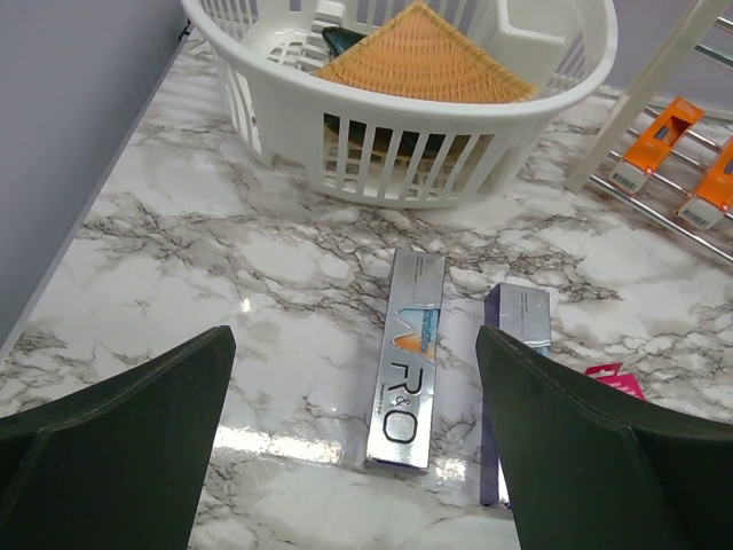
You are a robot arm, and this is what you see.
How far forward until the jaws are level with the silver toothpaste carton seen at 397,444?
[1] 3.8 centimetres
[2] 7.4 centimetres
1
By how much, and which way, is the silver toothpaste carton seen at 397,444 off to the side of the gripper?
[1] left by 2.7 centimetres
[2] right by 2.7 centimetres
2
